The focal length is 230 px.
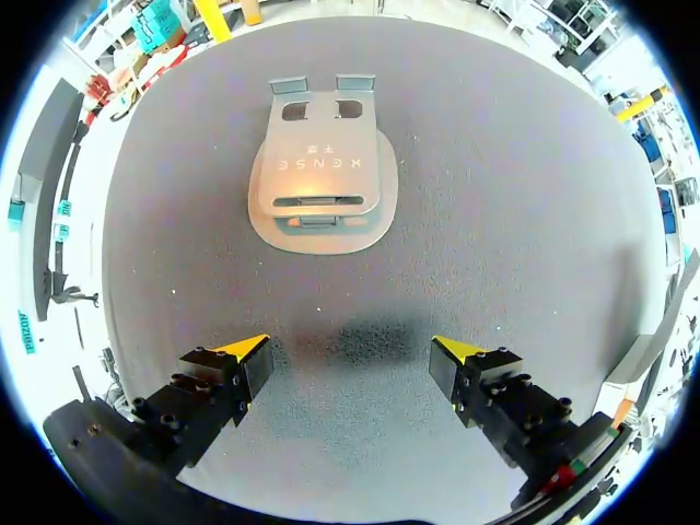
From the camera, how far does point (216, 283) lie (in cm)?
11.7

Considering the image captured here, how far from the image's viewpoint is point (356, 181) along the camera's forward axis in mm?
103

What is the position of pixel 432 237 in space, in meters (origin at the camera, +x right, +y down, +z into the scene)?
(0.044, -0.010, 0.121)

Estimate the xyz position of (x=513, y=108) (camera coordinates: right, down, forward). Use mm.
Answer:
(138, -127, 131)

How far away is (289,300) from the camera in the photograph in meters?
0.117

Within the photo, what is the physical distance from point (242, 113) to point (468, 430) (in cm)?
27.4

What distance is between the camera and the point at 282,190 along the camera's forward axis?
0.102m

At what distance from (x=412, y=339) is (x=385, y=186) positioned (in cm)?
8.5

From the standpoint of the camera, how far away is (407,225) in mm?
121

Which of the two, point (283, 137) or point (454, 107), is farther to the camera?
point (454, 107)

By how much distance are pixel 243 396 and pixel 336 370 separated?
5.7 centimetres

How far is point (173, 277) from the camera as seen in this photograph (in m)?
0.116

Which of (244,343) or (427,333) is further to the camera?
(427,333)

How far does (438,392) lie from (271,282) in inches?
4.61

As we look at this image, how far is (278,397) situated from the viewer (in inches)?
4.46

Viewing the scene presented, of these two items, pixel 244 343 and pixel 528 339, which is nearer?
pixel 244 343

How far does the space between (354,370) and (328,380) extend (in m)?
0.016

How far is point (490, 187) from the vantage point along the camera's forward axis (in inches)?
4.90

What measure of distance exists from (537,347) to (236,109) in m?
0.276

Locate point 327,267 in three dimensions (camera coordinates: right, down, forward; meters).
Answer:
(-0.013, 0.006, 0.119)

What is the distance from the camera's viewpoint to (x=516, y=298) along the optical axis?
0.121 meters
